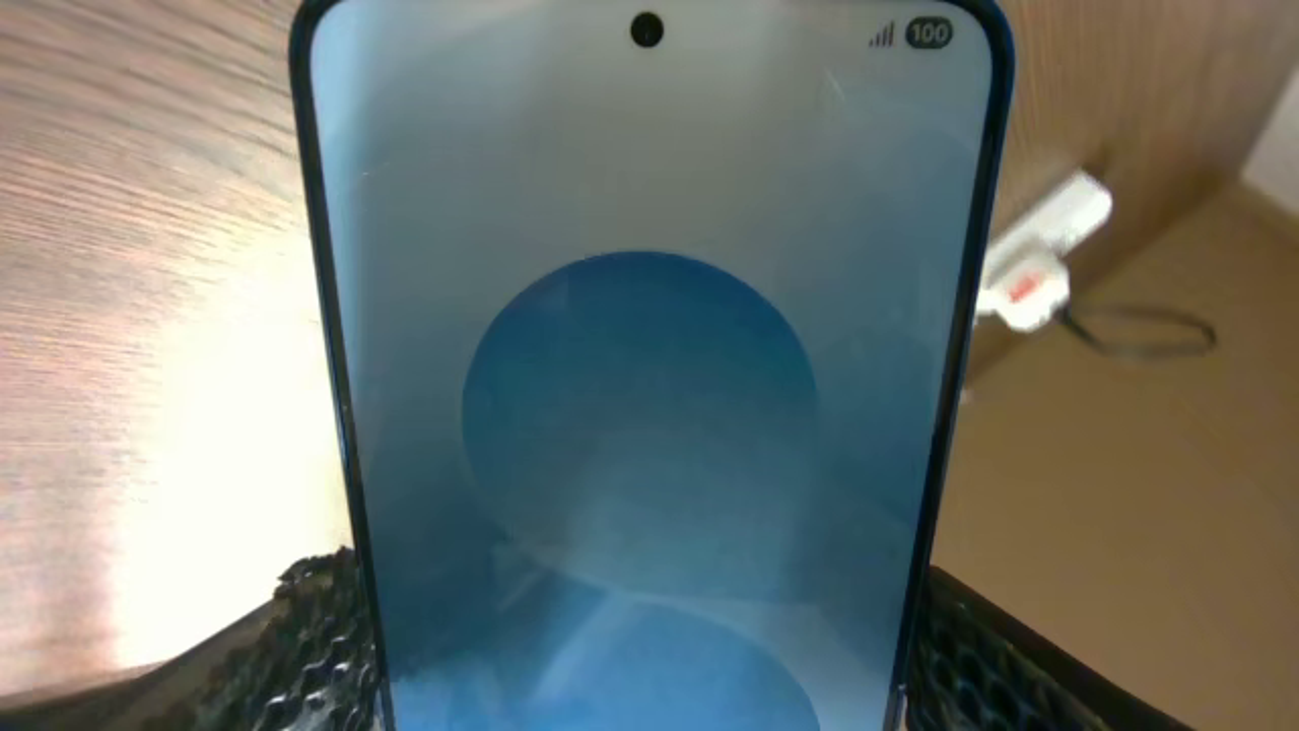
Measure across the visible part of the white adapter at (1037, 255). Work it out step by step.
True size ≈ 11.4 cm
Opposite edges: (1006, 319), (1077, 173)
Apparent size = √((1077 − 1006)² + (319 − 173)²) = 162 px
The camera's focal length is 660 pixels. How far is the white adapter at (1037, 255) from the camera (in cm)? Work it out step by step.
Distance = focal length × true size / apparent size = 660 × 11.4 / 162 = 46.4 cm
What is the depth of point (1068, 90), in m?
0.36
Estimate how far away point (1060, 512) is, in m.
0.77
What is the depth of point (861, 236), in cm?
7.3
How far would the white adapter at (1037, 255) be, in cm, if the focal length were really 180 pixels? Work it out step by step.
Distance = focal length × true size / apparent size = 180 × 11.4 / 162 = 12.7 cm
